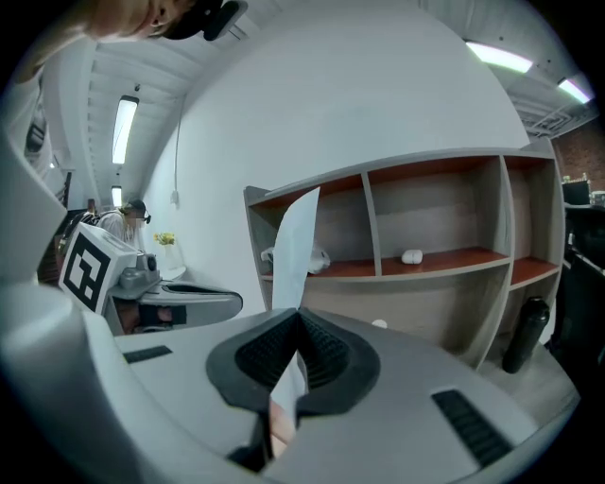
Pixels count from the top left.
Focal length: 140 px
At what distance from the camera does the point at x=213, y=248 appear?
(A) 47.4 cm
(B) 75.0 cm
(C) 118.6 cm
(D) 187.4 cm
B
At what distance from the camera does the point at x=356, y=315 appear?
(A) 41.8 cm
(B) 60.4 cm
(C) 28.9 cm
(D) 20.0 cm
A
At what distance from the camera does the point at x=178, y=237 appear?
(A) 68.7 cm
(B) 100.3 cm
B
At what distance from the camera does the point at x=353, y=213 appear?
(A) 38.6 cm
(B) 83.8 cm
A
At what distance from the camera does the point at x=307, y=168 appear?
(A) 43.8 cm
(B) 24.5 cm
A
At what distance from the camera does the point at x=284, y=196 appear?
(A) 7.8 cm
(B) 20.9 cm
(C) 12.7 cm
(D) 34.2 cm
D
